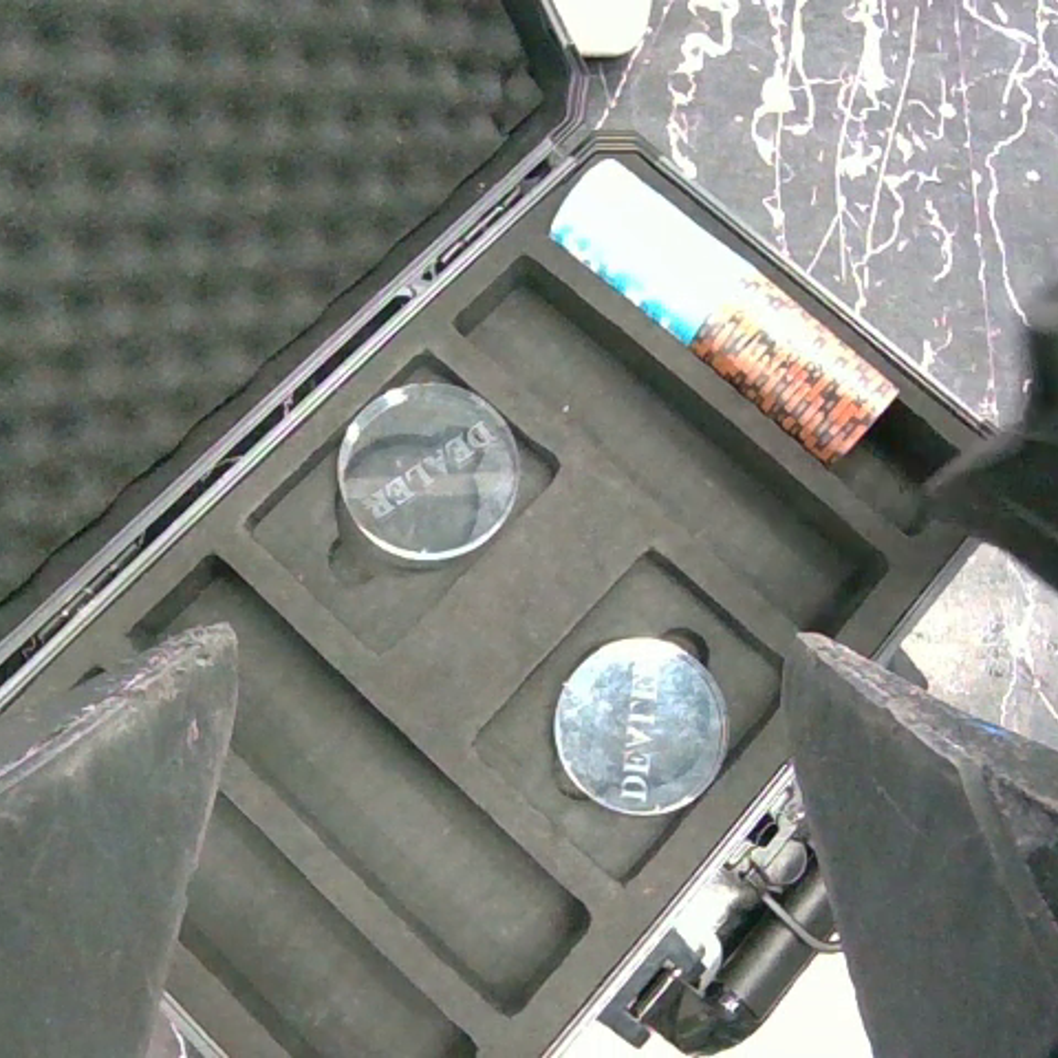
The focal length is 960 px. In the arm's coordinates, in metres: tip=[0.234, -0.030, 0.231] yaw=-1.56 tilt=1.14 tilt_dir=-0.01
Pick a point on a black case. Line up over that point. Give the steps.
Black case: pixel (424, 898)
Going straight down, the gripper lands at: (482, 725)
Error right in the picture ≈ -0.019 m
Error up in the picture ≈ -0.055 m
Picture right, in the arm's axes = (cos(yaw), sin(yaw)) = (cos(-1.56), sin(-1.56)) = (0.011, -1.000)
Picture up, in the arm's axes = (-sin(yaw), cos(yaw)) = (1.000, 0.011)
Move = error right * picture right + error up * picture up = -0.019 * (0.011, -1.000) + (-0.055) * (1.000, 0.011) = (-0.055, 0.018) m
New position = tip + move = (0.234, -0.030) + (-0.055, 0.018) = (0.179, -0.012) m
Length of the move = sqrt((-0.055)^2 + 0.018^2) = 0.058 m
Already lined up (within 0.02 m)? 0.058 >= 0.02, so no
